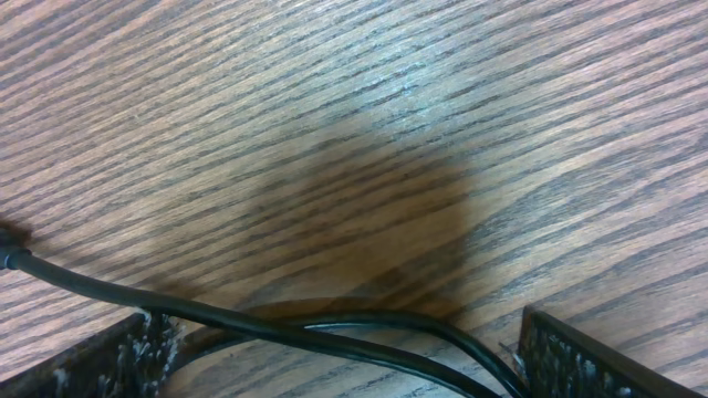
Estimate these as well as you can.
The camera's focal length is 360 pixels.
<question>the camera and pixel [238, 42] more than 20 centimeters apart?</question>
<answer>no</answer>
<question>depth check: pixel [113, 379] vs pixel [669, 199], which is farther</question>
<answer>pixel [669, 199]</answer>
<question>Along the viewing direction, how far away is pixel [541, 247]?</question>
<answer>9.5 centimeters</answer>
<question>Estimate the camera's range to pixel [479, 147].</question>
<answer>9.4 centimeters</answer>
